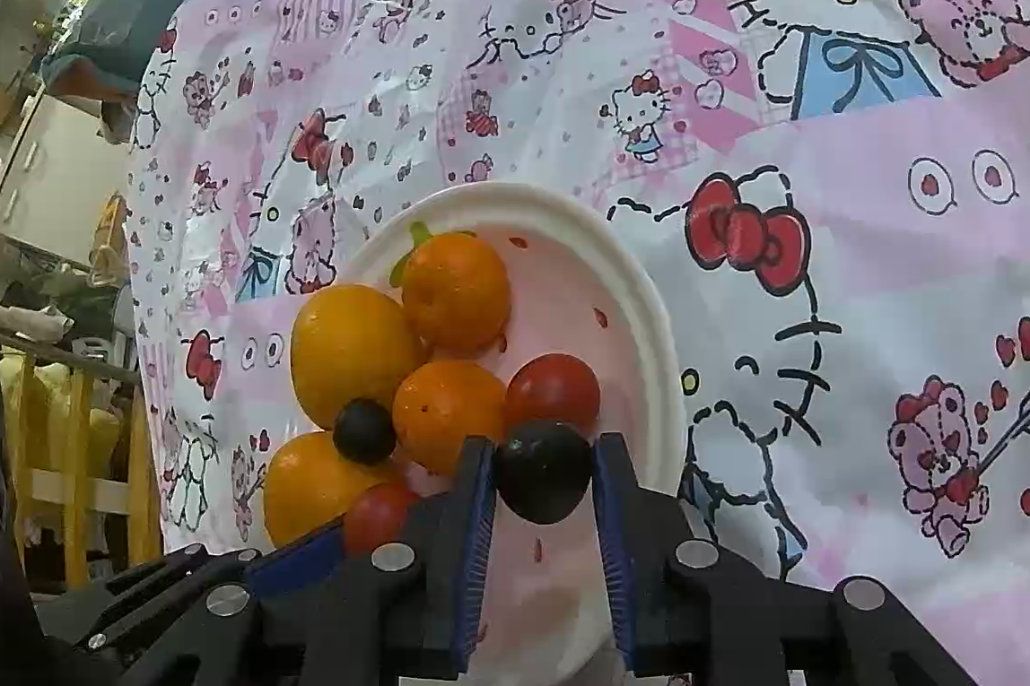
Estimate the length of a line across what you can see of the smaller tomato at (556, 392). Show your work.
True span ≈ 3.0 cm
Edge pixels: (507, 388), (600, 396)
Span in the image = √((600 - 507)² + (396 - 388)²) = 93 px
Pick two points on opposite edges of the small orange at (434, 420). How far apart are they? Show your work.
True span ≈ 4.1 cm
Edge pixels: (400, 446), (495, 376)
Span in the image = √((495 - 400)² + (446 - 376)²) = 118 px
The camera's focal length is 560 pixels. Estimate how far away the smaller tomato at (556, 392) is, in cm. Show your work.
Depth = focal length × true span / span in the image = 560 × 3.0 / 93 = 18.1 cm
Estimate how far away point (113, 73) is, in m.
0.369
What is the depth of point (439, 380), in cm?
18.1
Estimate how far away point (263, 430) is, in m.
0.263
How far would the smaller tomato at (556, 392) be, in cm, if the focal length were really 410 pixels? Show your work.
Depth = focal length × true span / span in the image = 410 × 3.0 / 93 = 13.2 cm
